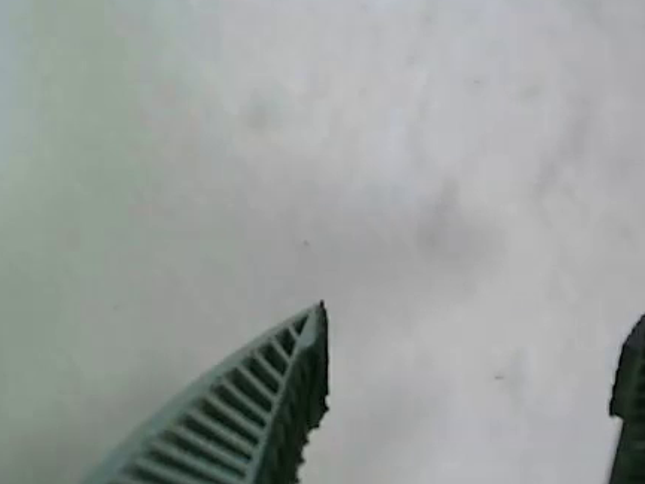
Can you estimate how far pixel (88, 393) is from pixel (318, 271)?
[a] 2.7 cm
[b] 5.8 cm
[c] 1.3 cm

b

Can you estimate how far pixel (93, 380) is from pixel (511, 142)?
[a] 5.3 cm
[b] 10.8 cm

b

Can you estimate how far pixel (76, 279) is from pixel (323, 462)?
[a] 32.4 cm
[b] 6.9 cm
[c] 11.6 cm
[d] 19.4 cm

b

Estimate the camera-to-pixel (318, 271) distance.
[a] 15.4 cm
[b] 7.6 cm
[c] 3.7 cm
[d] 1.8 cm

a

